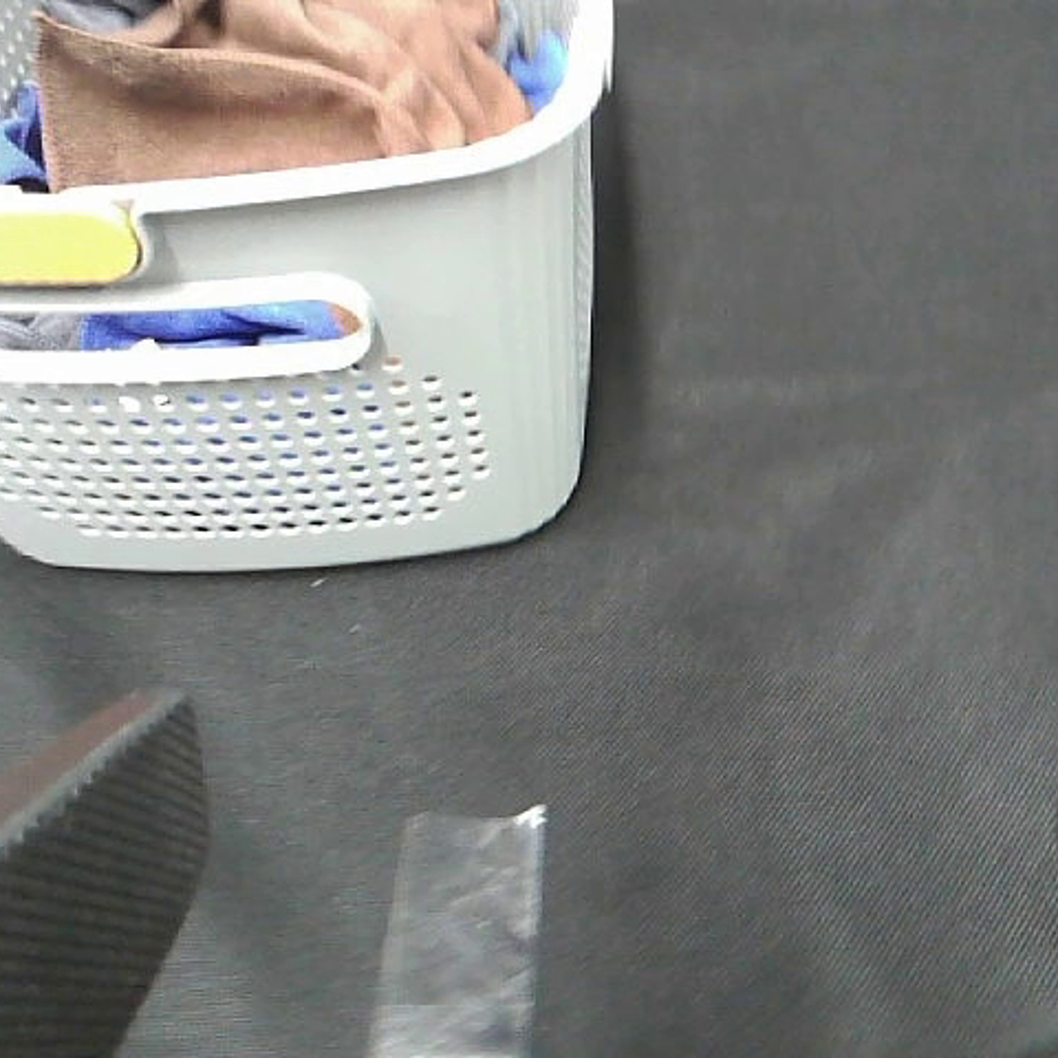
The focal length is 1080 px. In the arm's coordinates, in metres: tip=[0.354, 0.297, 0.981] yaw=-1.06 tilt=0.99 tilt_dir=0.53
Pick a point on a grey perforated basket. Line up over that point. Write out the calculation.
Grey perforated basket: at (289, 430)
Where the gripper would land: below the image
Error right in the image: about -0.113 m
Error up in the image: about 0.175 m
Image right, in the arm's axes = (cos(yaw), sin(yaw)) = (cos(-1.06), sin(-1.06)) = (0.489, -0.872)
Image up, in the arm's axes = (-sin(yaw), cos(yaw)) = (0.872, 0.489)
Move = error right * image right + error up * image up = -0.113 * (0.489, -0.872) + 0.175 * (0.872, 0.489) = (0.097, 0.184) m
New position = tip + move = (0.354, 0.297) + (0.097, 0.184) = (0.451, 0.481) m
Length of the move = sqrt(0.097^2 + 0.184^2) = 0.208 m
Already lined up (within 0.02 m)? 0.208 >= 0.02, so no
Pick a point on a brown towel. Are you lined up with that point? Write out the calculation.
Brown towel: at (267, 76)
Where the gripper would land: below the image
Error right in the image: about -0.142 m
Error up in the image: about 0.328 m
Image right, in the arm's axes = (cos(yaw), sin(yaw)) = (cos(-1.06), sin(-1.06)) = (0.489, -0.872)
Image up, in the arm's axes = (-sin(yaw), cos(yaw)) = (0.872, 0.489)
Move = error right * image right + error up * image up = -0.142 * (0.489, -0.872) + 0.328 * (0.872, 0.489) = (0.217, 0.284) m
New position = tip + move = (0.354, 0.297) + (0.217, 0.284) = (0.571, 0.581) m
Length of the move = sqrt(0.217^2 + 0.284^2) = 0.357 m
Lined up (within 0.02 m)? 0.357 >= 0.02, so no
